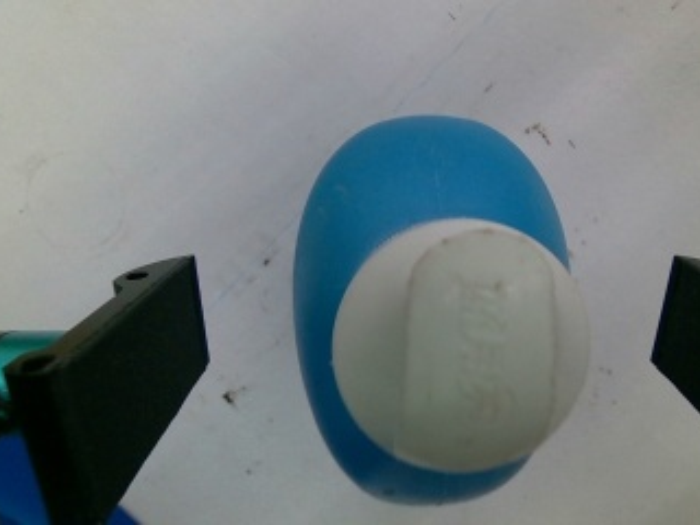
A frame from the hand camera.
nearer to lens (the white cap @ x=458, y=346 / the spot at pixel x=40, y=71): white cap @ x=458, y=346
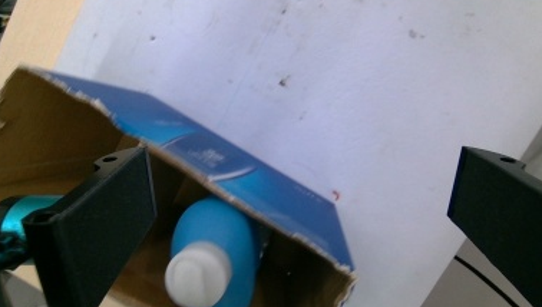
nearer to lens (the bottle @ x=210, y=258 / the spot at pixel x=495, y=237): spot at pixel x=495, y=237
